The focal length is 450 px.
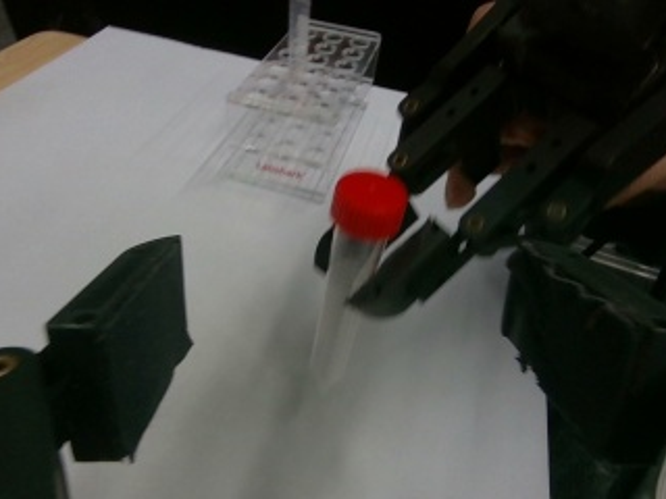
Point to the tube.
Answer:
(346, 281)

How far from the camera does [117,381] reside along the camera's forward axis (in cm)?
7.0

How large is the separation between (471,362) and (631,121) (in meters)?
0.17

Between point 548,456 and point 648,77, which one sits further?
point 548,456

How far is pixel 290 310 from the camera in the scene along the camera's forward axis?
0.926 ft

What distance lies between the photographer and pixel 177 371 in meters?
0.24

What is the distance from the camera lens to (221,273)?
0.968ft

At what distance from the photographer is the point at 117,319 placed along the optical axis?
70mm

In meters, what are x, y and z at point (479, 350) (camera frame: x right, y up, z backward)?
(0.088, -0.061, -0.278)

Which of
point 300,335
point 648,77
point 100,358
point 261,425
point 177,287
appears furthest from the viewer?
point 300,335

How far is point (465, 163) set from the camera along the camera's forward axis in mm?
181

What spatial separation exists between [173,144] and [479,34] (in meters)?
0.29

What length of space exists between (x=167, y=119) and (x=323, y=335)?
12.41 inches

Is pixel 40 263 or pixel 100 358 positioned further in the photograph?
pixel 40 263

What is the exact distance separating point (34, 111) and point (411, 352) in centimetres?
38.8

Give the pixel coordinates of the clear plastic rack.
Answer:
(311,71)

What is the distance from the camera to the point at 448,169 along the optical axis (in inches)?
6.88

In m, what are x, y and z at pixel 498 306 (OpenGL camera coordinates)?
(0.108, -0.038, -0.303)

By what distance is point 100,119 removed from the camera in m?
0.40
